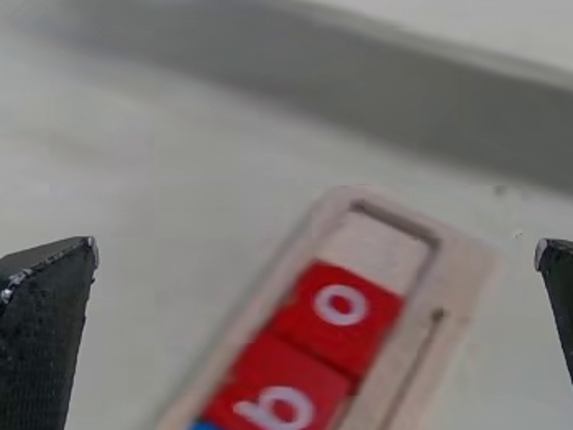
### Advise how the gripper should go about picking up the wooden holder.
Grip it gently by its outer wooden edges and keep it level so the loose-looking pieces inside don't fall out.

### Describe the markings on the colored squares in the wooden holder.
White lowercase letters

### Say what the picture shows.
A slightly blurry view between two dark gripper fingers shows a light wooden holder with red lettered squares and a bit of blue, lying on a pale surface crossed by a grey band.

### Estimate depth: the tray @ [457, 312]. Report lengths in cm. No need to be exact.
Estimated at 20 centimetres.

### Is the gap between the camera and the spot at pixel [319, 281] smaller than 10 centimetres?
No

